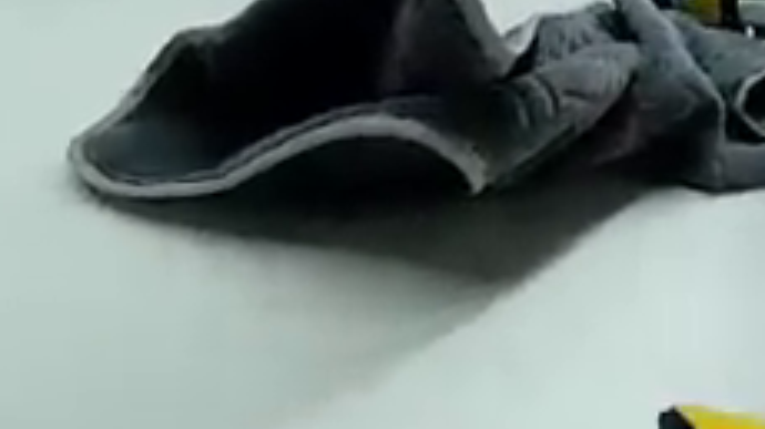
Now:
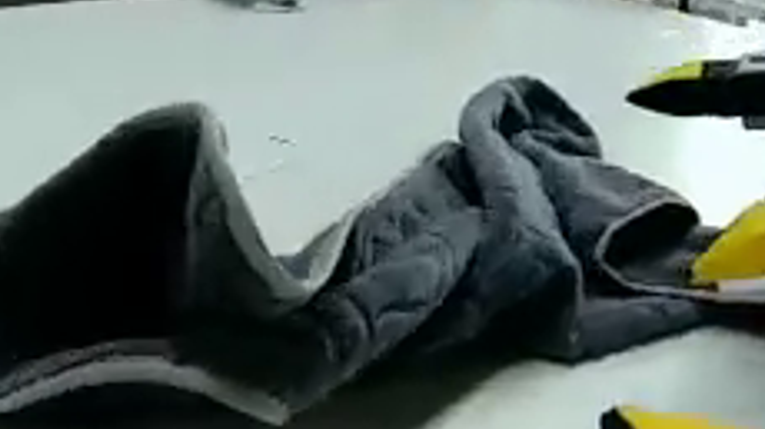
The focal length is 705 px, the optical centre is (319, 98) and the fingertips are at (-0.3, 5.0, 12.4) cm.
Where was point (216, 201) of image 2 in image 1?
out of view
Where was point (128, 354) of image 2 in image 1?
[347, 117]
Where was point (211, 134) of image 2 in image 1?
out of view
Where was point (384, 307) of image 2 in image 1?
[566, 91]
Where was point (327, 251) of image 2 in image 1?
[521, 37]
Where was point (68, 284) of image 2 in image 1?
[280, 78]
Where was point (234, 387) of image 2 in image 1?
[446, 137]
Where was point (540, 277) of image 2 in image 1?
[690, 105]
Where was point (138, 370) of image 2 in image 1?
[359, 127]
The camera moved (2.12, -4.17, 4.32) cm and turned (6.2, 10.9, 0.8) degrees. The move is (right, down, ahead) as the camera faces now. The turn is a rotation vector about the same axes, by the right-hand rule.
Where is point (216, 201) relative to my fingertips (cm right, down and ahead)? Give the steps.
Match in image 1: out of view, so can't triangulate
Depth by eye ≈ 17.8 cm
Right of the camera = (x - centre x) · depth / focal length = (216 - 319) · 17.8 / 705 = -2.6 cm
Down from the camera = (y - centre y) · depth / focal length = (201 - 98) · 17.8 / 705 = 2.6 cm
Offset = (right, down, depth) - fingertips = (-2.6, 2.6, 17.8) - (-0.3, 5.0, 12.4) = (-2.3, -2.4, 5.4) cm
Would the fingertips close on that exact spot? no
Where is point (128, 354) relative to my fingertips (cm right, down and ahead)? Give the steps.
Match in image 1: (347, 117)
Lens distortion: too large to triangulate
Depth by eye ≈ 18.9 cm
Right of the camera ≈ -5.5 cm
Down from the camera ≈ 7.4 cm
Offset = (right, down, depth) - fingertips = (-5.5, 7.4, 18.9) - (-0.3, 5.0, 12.4) = (-5.2, 2.4, 6.5) cm
Would the fingertips close on that exact spot? no
